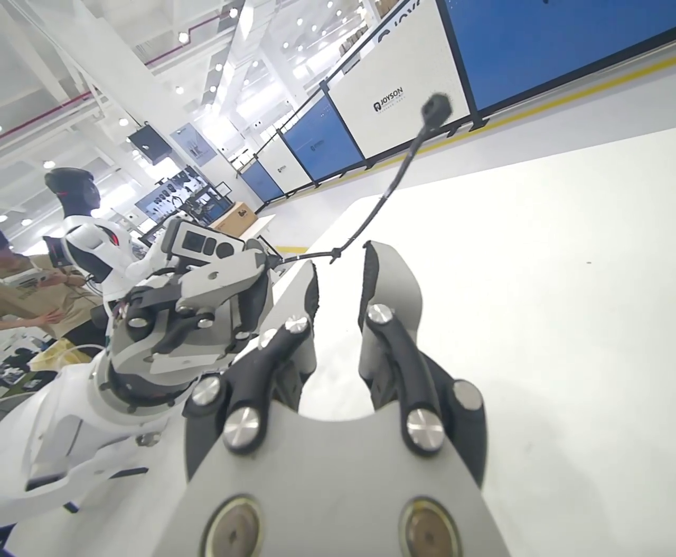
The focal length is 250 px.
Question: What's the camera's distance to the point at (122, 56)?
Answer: 3.80 m

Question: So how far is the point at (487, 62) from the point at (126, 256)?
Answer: 2.71 m

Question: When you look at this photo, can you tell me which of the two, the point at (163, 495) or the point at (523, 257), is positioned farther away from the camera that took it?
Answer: the point at (163, 495)

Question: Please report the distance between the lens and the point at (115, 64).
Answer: 3.77 m

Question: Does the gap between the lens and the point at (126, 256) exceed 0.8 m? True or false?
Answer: true

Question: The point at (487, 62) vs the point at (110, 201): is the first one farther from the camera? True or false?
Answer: false

